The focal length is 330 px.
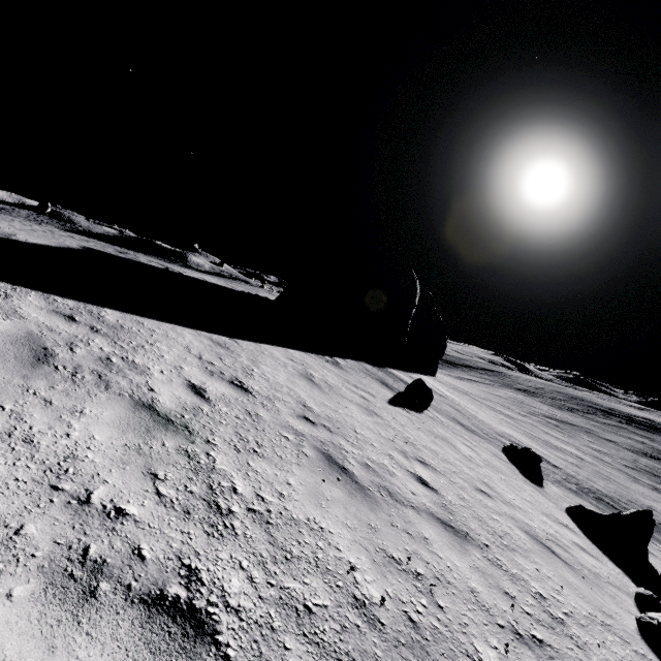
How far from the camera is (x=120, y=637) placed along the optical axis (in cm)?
174

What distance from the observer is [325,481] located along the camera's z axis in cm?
429

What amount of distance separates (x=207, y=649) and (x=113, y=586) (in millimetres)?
658

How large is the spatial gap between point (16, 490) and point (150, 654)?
1385 millimetres

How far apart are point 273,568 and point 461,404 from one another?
72.5ft

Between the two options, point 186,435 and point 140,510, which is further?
point 186,435

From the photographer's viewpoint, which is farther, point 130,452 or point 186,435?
point 186,435

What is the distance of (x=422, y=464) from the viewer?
6.84 meters

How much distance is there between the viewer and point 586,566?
5984mm

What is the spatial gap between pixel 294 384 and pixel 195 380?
2.85 meters

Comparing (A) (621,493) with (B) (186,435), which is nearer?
(B) (186,435)

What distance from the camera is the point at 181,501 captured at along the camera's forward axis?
281 centimetres

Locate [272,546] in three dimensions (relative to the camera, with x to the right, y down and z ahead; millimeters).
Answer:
(-499, 1852, 2828)

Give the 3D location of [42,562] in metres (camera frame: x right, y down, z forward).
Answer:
(-1.64, 1.32, 1.88)

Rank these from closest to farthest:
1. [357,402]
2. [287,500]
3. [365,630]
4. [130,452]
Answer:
[365,630] < [130,452] < [287,500] < [357,402]

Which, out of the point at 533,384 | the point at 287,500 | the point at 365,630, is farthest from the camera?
the point at 533,384

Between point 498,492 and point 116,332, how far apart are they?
8546mm

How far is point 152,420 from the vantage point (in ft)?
12.1

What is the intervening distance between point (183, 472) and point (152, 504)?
1.73 feet

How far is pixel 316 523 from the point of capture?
11.2 ft

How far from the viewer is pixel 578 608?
4.36 metres

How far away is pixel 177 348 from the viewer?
621 centimetres

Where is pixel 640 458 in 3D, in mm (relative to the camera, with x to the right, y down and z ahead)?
(29713, 12211, 31641)
